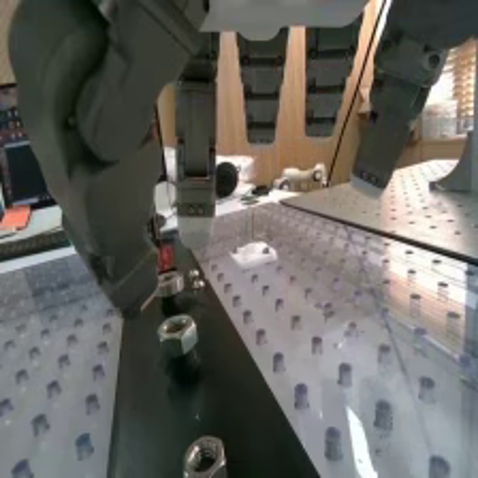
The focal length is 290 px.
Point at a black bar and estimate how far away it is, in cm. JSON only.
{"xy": [148, 410], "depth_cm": 13.3}
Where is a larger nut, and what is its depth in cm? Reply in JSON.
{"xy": [178, 336], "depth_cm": 14.3}
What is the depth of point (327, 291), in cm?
21.6
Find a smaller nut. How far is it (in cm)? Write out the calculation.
Location: (205, 459)
Endpoints: (184, 456), (225, 456)
Span in pixels = 225 - 184 = 41 px
True span ≈ 1.3 cm
Depth = focal length × true span / span in pixels = 290 × 1.3 / 41 = 9.2 cm
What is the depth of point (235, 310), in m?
0.21
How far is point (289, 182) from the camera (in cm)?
276.8
